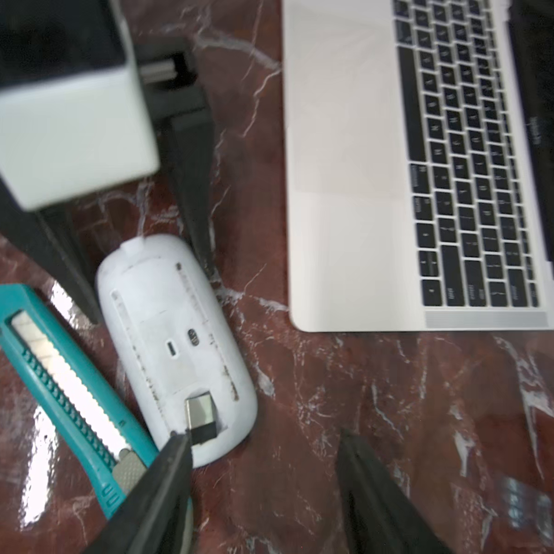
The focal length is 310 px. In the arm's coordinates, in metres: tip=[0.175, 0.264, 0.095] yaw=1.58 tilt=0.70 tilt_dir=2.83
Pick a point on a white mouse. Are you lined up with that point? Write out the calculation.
White mouse: at (173, 345)
Going straight down, the gripper lands at: (232, 406)
Offset right in the image ≈ -0.030 m
Offset up in the image ≈ 0.027 m
Image right, in the arm's axes = (cos(yaw), sin(yaw)) = (cos(1.58), sin(1.58)) = (-0.009, 1.000)
Image up, in the arm's axes = (-sin(yaw), cos(yaw)) = (-1.000, -0.009)
Move = offset right · image right + offset up · image up = -0.030 · (-0.009, 1.000) + 0.027 · (-1.000, -0.009) = (-0.027, -0.030) m
New position = tip + move = (0.175, 0.264) + (-0.027, -0.030) = (0.148, 0.234) m
Distance to move = √((-0.027)² + (-0.030)²) = 0.040 m
Lined up (within 0.02 m)? 0.040 ≥ 0.02, so no
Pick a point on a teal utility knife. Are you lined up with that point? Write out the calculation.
Teal utility knife: at (68, 379)
Going straight down, the gripper lands at: (232, 406)
Offset right in the image ≈ -0.081 m
Offset up in the image ≈ 0.012 m
Image right, in the arm's axes = (cos(yaw), sin(yaw)) = (cos(1.58), sin(1.58)) = (-0.009, 1.000)
Image up, in the arm's axes = (-sin(yaw), cos(yaw)) = (-1.000, -0.009)
Move = offset right · image right + offset up · image up = -0.081 · (-0.009, 1.000) + 0.012 · (-1.000, -0.009) = (-0.011, -0.081) m
New position = tip + move = (0.175, 0.264) + (-0.011, -0.081) = (0.164, 0.183) m
Distance to move = √((-0.011)² + (-0.081)²) = 0.082 m
Lined up (within 0.02 m)? 0.082 ≥ 0.02, so no
